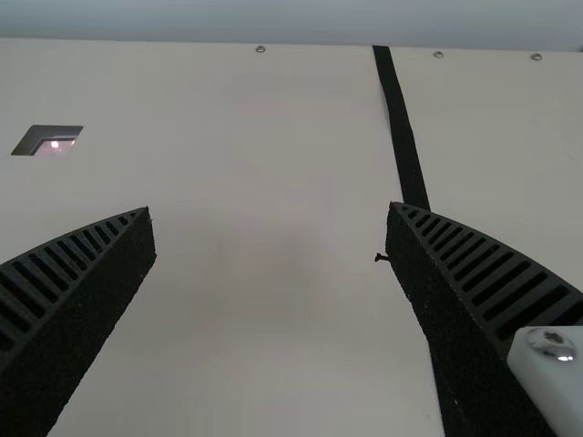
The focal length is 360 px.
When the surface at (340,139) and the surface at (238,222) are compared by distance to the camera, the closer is the surface at (238,222).
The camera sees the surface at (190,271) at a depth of 303 millimetres.
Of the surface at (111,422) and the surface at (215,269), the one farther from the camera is the surface at (215,269).
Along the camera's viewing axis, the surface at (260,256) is 311 millimetres out.
